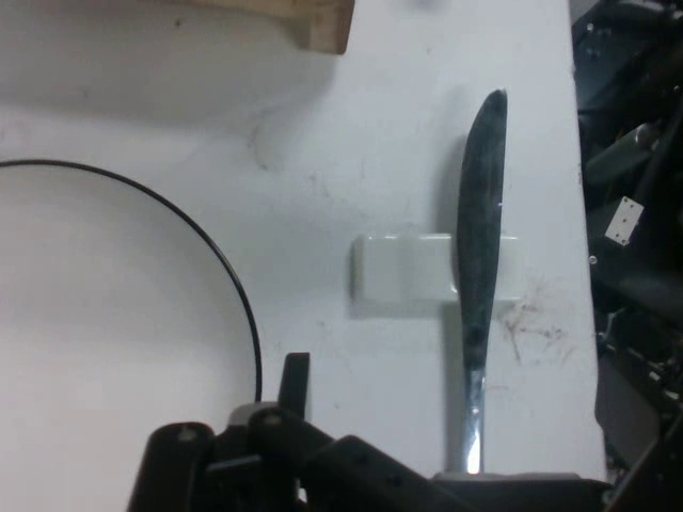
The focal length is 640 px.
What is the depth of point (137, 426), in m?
0.268
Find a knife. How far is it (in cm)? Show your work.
Pixel: (480, 236)
Edges: (456, 279), (496, 281)
Apparent size = sqrt((496 - 456)**2 + (281 - 279)**2) = 40 px
Actual size ~ 1.7 cm
Depth = focal length * actual size / apparent size = 640 * 1.7 / 40 = 27.2 cm
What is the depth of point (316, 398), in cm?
27.6
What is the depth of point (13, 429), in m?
0.264
